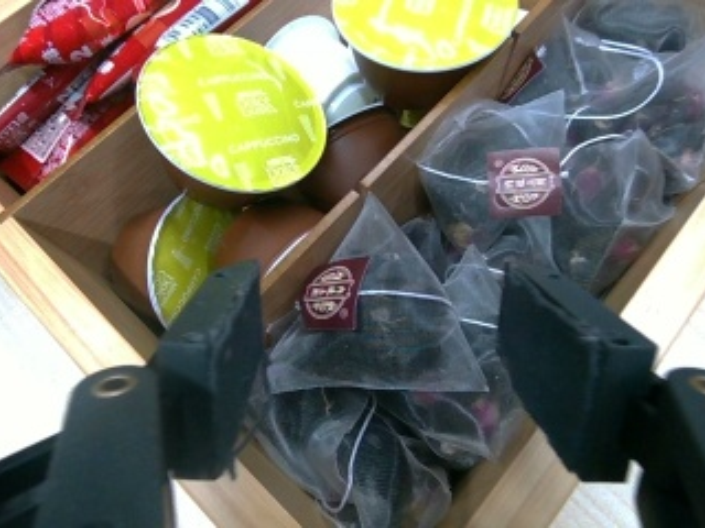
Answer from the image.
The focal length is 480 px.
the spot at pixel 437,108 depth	13.6 cm
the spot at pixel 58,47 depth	15.3 cm
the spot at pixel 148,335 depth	14.5 cm
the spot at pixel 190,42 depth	13.5 cm
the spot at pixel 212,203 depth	14.8 cm
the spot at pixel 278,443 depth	13.1 cm
